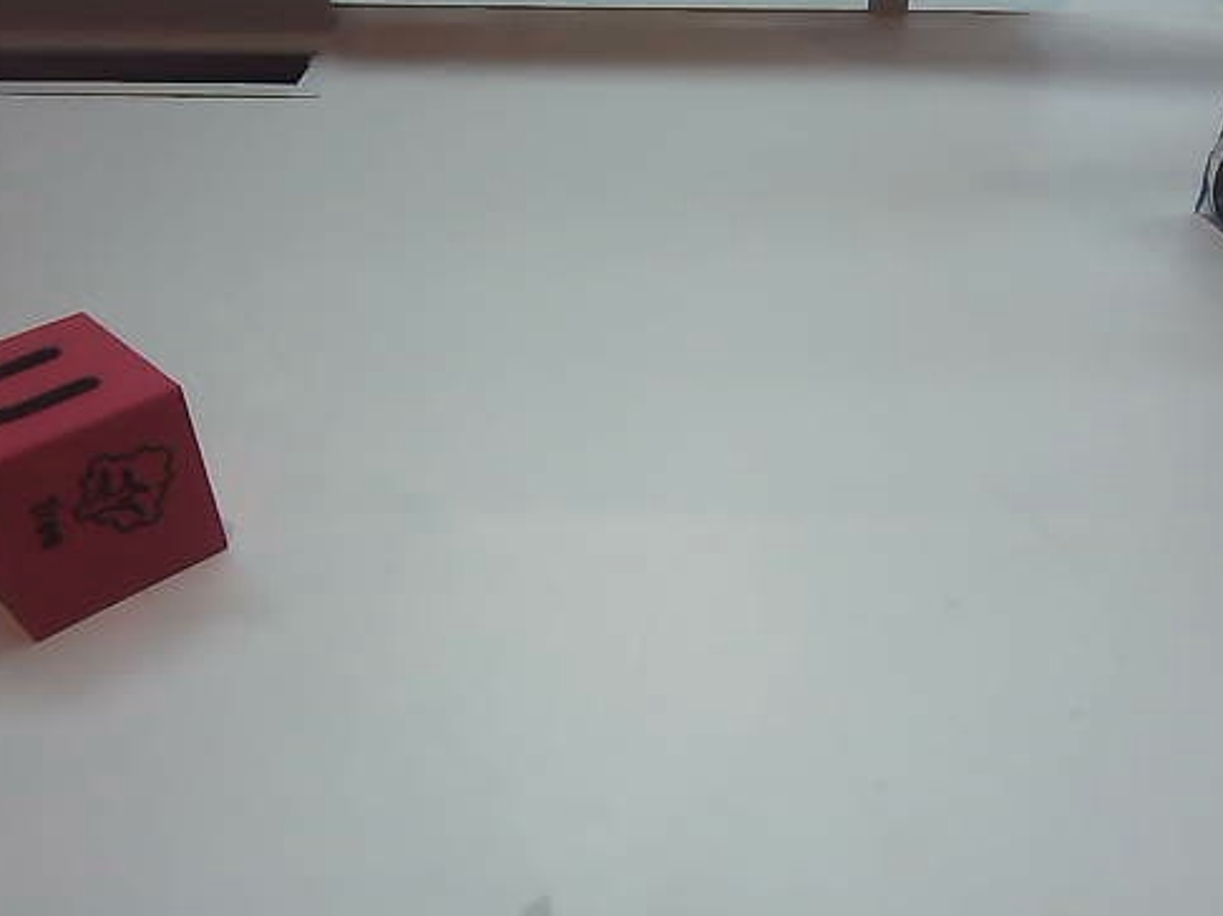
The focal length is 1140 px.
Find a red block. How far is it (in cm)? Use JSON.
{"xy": [51, 444], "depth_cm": 25.2}
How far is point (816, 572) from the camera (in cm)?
29.7
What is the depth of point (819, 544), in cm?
30.6
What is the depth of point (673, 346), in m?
0.385
